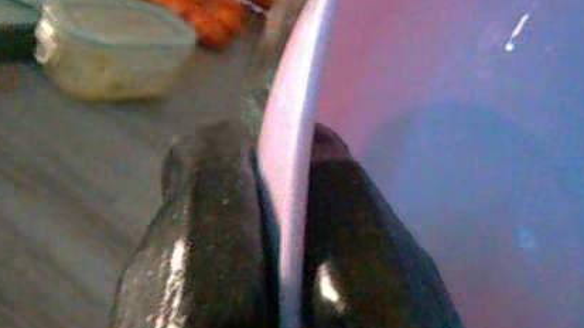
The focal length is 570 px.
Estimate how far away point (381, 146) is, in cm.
13.0
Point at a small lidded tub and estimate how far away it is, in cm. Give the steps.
Pixel: (113, 47)
Edges: (36, 48), (194, 48)
Apparent span = 194 - 36 = 158 px
Physical span ≈ 9.0 cm
Depth = focal length × physical span / apparent span = 570 × 9.0 / 158 = 32.5 cm
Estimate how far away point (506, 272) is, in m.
0.141
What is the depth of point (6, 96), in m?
0.301
